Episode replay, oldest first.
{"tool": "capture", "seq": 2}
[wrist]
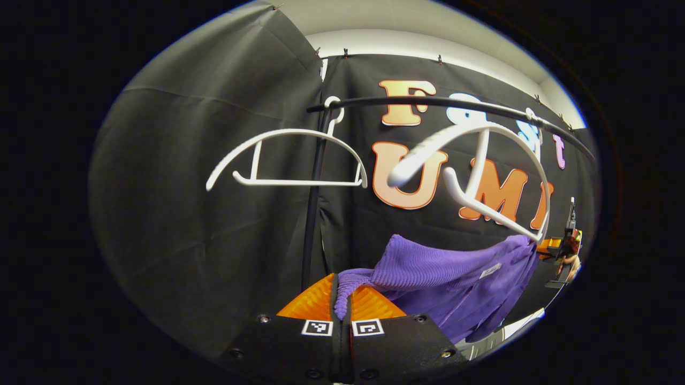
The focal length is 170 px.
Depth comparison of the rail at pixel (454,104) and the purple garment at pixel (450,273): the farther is the rail.
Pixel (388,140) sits 31.1 inches from the camera.
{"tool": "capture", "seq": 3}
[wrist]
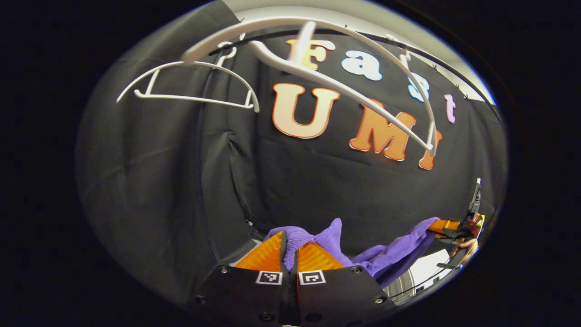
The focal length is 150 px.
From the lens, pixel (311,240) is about 4.5 inches away.
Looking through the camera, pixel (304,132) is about 29.8 inches away.
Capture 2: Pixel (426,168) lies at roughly 27.3 inches from the camera.
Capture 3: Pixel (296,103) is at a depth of 28.4 inches.
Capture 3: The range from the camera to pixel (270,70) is 27.2 inches.
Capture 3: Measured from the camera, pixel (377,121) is 24.1 inches away.
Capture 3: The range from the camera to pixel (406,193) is 26.8 inches.
